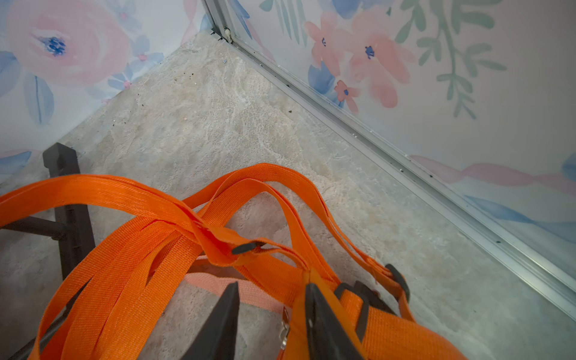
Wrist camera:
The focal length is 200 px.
[request] Compute the depth of the orange bag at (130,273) in camera coordinates. Report lengths in cm. Roughly is fine. Return JSON.
[reply] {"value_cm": 18}
[request] Looking at the gripper, is the orange bag off to its left or its right? Return JSON.
[reply] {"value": "left"}
